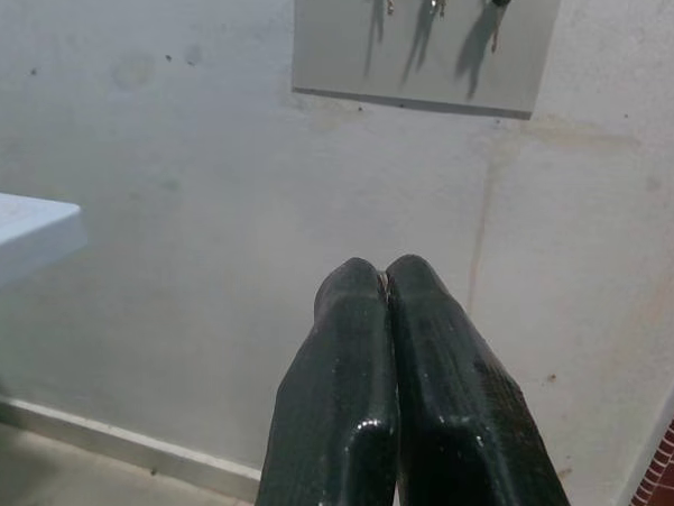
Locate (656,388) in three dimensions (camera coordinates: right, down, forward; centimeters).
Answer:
(44.7, 19.0, 63.4)

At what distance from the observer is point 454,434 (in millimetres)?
57

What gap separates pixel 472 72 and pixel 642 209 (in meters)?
0.262

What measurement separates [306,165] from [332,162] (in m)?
0.039

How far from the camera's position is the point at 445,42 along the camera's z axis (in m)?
0.520

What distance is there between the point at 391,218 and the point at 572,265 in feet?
0.802

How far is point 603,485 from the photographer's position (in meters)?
0.728

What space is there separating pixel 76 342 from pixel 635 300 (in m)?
0.983

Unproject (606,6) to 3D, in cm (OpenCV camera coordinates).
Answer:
(28.0, -25.7, 47.2)

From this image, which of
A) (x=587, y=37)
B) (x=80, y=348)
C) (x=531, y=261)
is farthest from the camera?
(x=80, y=348)

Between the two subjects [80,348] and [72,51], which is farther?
[80,348]

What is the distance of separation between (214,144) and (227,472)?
2.237 feet

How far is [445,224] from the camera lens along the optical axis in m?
0.620

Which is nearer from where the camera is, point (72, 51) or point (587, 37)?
point (587, 37)

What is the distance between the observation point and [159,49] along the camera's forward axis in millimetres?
639

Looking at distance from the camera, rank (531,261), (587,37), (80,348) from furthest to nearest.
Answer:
1. (80,348)
2. (531,261)
3. (587,37)

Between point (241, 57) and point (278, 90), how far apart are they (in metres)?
0.065

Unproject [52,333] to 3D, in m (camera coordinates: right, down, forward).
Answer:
(-0.582, 0.165, 0.937)

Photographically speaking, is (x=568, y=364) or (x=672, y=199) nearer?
(x=672, y=199)

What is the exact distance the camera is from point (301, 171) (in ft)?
2.128

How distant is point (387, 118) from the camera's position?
0.581 metres

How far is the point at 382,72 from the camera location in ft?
1.825

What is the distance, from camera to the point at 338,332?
0.223 ft
